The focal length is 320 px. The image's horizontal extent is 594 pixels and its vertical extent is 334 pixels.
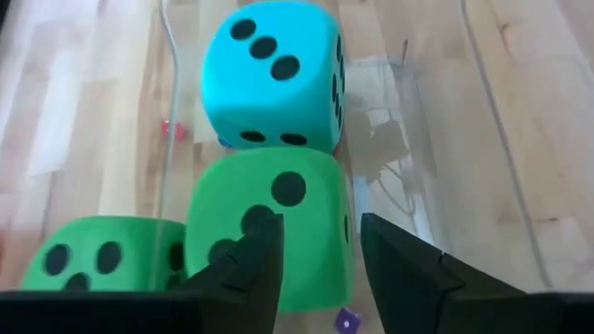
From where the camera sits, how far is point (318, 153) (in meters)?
0.158

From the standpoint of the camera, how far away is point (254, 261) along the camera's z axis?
69 millimetres

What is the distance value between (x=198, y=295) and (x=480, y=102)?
0.253 metres

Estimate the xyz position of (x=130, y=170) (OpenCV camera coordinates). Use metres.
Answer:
(-0.147, 0.003, 0.276)

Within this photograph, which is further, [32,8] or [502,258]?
[32,8]

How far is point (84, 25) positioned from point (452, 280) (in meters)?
0.451

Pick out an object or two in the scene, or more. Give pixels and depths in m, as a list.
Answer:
- teal die (272, 75): 0.175 m

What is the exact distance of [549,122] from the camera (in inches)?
8.50

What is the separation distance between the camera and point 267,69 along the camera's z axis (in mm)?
177

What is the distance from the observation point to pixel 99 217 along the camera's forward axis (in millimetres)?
175

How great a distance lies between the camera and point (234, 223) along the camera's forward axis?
14.9 cm

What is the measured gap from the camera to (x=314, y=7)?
0.188 meters

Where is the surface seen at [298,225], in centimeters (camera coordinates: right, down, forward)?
(0.1, 2.6, 14.1)

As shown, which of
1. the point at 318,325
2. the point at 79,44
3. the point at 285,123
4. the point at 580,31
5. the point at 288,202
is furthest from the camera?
the point at 79,44

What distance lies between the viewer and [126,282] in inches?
6.10

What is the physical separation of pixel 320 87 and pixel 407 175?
9.8 cm

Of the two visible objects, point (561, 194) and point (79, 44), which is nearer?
point (561, 194)

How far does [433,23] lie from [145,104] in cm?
27.1
